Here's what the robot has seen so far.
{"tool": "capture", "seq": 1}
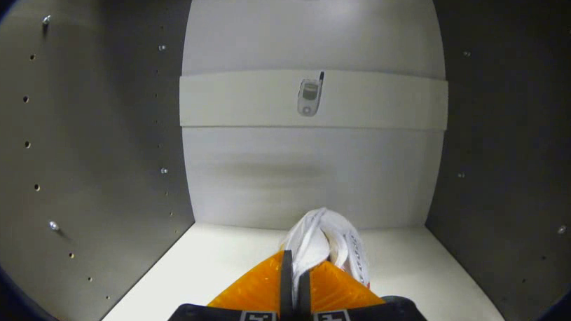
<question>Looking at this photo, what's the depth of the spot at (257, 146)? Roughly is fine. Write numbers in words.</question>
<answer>Two hundred seventy-five millimetres</answer>
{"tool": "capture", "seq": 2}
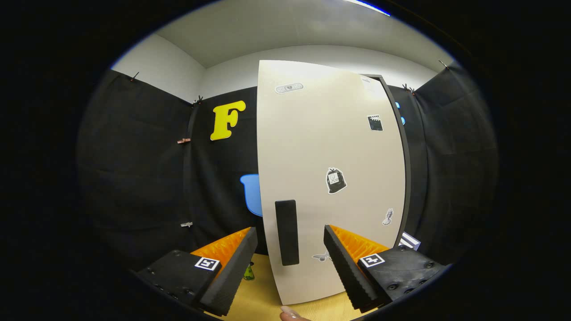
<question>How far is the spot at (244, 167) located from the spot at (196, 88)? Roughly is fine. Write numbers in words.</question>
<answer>One thousand four hundred thirty-five millimetres</answer>
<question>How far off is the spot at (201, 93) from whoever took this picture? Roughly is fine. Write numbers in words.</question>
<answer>One thousand one hundred ninety-four millimetres</answer>
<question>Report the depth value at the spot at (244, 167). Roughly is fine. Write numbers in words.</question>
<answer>Eight hundred sixty-six millimetres</answer>
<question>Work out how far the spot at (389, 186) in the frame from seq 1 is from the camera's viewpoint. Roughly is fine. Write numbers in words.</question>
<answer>Two hundred seventy-three millimetres</answer>
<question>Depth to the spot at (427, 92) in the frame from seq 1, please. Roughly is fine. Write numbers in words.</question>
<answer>Two hundred thirty-four millimetres</answer>
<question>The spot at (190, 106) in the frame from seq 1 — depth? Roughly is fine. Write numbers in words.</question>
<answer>Two hundred sixty-nine millimetres</answer>
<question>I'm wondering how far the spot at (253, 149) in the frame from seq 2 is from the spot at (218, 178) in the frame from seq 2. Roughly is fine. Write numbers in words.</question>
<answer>Three hundred twenty-nine millimetres</answer>
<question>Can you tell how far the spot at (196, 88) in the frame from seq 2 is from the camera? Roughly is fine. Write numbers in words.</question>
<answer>One thousand two hundred fifty-four millimetres</answer>
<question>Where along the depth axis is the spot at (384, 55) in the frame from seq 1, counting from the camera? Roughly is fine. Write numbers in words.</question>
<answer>Two hundred thirty millimetres</answer>
